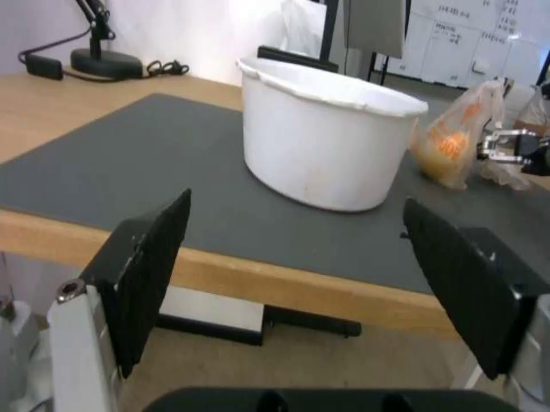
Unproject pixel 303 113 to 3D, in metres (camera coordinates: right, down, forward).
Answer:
(0.027, -0.068, 0.267)

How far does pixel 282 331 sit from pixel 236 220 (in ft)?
3.516

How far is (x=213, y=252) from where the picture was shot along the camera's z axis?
220 mm

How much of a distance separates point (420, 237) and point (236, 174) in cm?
24.9

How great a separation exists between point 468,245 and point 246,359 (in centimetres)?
113.4

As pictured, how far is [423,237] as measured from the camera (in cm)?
11.4

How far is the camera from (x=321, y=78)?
0.443 metres

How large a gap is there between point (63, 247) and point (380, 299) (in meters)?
0.246

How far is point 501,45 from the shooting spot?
2598 millimetres

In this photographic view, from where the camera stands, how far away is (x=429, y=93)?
287.5cm

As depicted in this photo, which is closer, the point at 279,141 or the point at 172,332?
the point at 279,141

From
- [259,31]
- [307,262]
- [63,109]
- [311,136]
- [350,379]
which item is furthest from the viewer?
[350,379]

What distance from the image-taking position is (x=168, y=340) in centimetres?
111.9

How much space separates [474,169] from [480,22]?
9.118ft

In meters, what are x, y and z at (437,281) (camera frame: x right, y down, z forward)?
(0.062, 0.021, 0.106)

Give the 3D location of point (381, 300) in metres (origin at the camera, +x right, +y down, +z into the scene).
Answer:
(0.083, 0.055, 0.217)

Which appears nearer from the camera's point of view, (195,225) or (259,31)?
(195,225)

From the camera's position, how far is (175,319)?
1155 mm

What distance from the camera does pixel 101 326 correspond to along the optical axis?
7.4cm

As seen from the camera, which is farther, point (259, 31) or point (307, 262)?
point (259, 31)

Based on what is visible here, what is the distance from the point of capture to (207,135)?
0.427m

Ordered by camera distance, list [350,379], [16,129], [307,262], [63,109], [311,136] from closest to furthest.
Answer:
[307,262] → [311,136] → [16,129] → [63,109] → [350,379]

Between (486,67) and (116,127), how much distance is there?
10.947ft
